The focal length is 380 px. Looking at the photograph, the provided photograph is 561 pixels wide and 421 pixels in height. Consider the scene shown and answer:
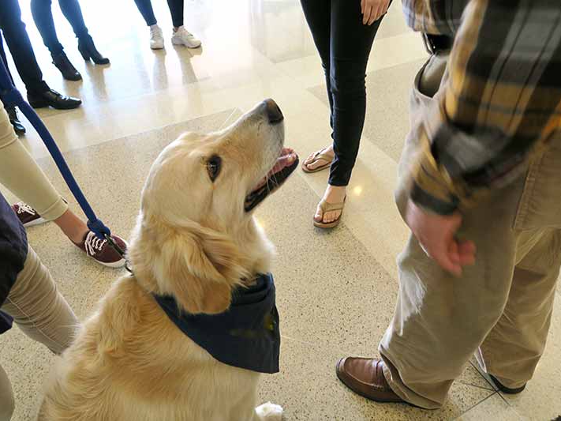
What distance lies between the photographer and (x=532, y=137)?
0.48 metres

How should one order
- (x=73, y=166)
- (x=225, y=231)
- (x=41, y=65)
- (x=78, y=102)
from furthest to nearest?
(x=41, y=65)
(x=78, y=102)
(x=73, y=166)
(x=225, y=231)

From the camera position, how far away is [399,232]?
73.9 inches

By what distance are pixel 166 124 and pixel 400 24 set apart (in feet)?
8.58

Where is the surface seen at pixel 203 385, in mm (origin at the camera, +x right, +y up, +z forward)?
(-190, -428, 940)

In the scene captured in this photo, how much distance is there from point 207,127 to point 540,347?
2.21m

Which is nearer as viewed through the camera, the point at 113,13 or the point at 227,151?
the point at 227,151

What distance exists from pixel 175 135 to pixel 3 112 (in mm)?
1393

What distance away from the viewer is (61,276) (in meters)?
1.80

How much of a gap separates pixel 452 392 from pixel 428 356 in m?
0.41

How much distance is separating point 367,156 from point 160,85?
1.91 metres

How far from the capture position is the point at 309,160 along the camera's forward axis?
227 cm

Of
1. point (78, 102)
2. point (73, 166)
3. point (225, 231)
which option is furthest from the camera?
point (78, 102)

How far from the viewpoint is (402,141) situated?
7.90 feet

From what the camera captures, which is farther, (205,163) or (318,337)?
(318,337)

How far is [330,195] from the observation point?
1934 millimetres

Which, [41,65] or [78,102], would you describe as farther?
[41,65]

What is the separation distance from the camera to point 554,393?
127cm

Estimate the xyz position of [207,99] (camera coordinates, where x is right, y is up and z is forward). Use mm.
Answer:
(-568, 856, 2964)

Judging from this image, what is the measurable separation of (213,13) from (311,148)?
2.98m

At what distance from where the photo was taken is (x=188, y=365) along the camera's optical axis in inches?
36.8

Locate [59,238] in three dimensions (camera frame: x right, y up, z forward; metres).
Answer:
(-1.13, -0.14, 1.98)

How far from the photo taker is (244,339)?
97cm
